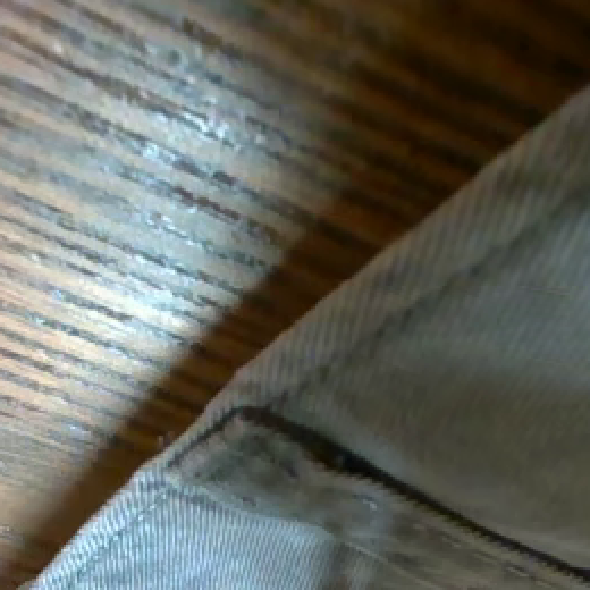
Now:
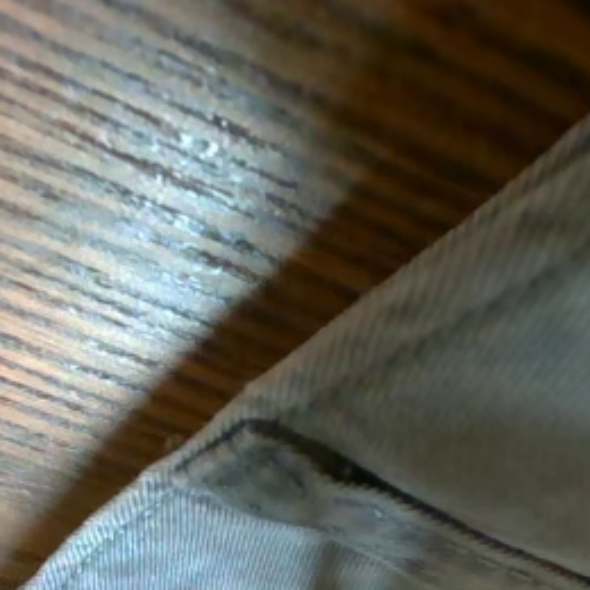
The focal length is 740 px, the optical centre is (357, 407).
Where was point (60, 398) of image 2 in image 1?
[26, 357]
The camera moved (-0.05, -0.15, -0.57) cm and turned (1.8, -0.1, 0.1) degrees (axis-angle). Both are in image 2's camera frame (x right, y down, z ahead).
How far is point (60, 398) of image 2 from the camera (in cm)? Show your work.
In image 1: (26, 357)
Lens distortion: small
Without the rotation = (26, 357) rotated by (-1.8, 0.1, -0.1) degrees = (28, 381)
Parallax in x = 28 − 60 = -32 px
Pixels from centre = 28 − 357 = -329 px
Depth = (focal length × move right − pixels from centre × move ahead) ÷ parallax = (740 × (-0.05) − (-329) × (-0.57)) ÷ (-32) = (-37 − 187.53) ÷ (-32) = -224.53 ÷ (-32) = 7.0 cm
